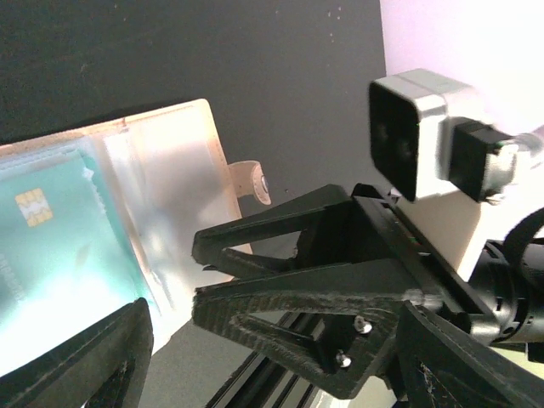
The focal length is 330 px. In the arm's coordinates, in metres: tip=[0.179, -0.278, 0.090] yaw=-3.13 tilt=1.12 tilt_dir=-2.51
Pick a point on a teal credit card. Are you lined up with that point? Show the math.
Teal credit card: at (70, 269)
Spot straight below the gripper: (117, 297)
Gap right in the picture ~ -0.020 m
Gap up in the picture ~ 0.013 m
Picture right, in the arm's axes = (cos(yaw), sin(yaw)) = (cos(-3.13), sin(-3.13)) = (-1.000, -0.012)
Picture up, in the arm's axes = (-sin(yaw), cos(yaw)) = (0.012, -1.000)
Move = gap right * picture right + gap up * picture up = -0.020 * (-1.000, -0.012) + 0.013 * (0.012, -1.000) = (0.020, -0.013) m
Target = tip + move = (0.179, -0.278) + (0.020, -0.013) = (0.199, -0.291) m
Distance to move = sqrt(0.020**2 + (-0.013)**2) = 0.024 m
Lined up (within 0.02 m)? 0.024 >= 0.02, so no
